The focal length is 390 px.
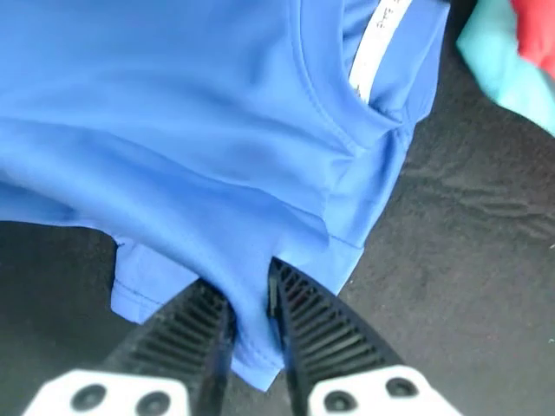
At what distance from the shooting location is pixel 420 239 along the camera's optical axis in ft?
0.759

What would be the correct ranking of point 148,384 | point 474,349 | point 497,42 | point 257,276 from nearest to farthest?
1. point 148,384
2. point 257,276
3. point 497,42
4. point 474,349

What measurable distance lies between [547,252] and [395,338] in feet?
0.342

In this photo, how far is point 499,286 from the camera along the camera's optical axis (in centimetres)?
24.1

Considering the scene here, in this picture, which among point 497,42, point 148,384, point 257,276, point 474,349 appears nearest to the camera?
point 148,384

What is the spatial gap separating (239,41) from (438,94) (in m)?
0.116

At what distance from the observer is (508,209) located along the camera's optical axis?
0.229m

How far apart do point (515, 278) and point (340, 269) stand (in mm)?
117

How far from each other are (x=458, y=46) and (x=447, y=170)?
0.213 ft

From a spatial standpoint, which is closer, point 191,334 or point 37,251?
point 191,334

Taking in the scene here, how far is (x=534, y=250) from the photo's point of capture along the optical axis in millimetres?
236

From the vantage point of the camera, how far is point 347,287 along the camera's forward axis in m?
0.237

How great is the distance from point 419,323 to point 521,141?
0.121 metres

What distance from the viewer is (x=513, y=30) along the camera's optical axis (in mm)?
180

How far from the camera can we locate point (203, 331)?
9.6 cm

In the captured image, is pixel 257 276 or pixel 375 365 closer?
pixel 375 365

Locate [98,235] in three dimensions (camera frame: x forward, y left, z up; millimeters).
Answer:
(224, 99, -19)

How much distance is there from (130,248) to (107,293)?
0.042m

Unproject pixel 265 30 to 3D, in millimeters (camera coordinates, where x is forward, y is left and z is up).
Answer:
(154, 3, 67)

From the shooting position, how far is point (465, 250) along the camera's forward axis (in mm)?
234

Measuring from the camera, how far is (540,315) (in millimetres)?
246

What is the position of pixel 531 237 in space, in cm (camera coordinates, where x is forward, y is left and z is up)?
(23.4, -15.3, -2.1)

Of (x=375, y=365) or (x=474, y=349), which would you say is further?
(x=474, y=349)
